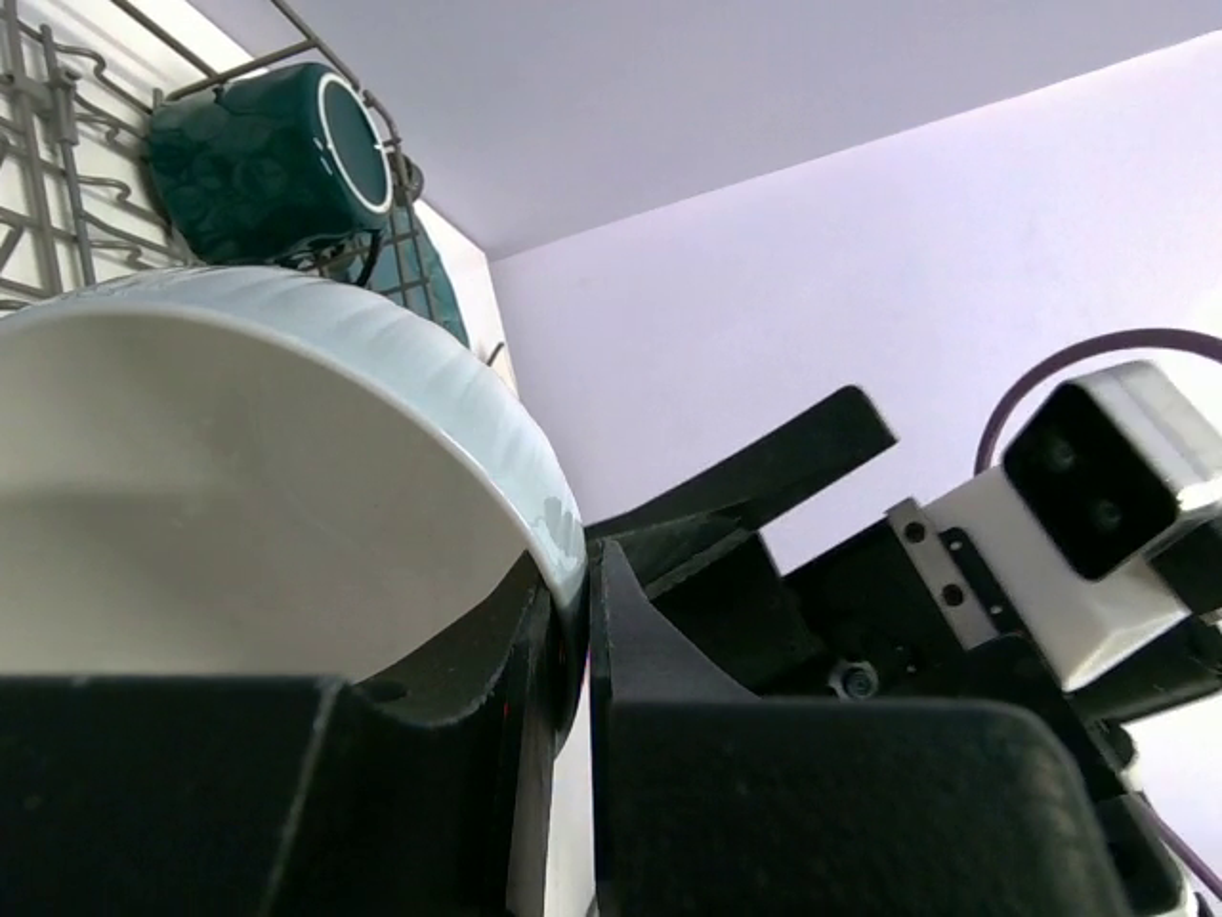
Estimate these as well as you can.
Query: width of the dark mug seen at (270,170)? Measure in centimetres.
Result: 11.0 cm
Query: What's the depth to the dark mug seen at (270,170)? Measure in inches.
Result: 13.7 in
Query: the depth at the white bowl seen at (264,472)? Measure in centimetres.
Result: 14.8 cm
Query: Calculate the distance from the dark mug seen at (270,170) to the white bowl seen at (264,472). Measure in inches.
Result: 10.3 in
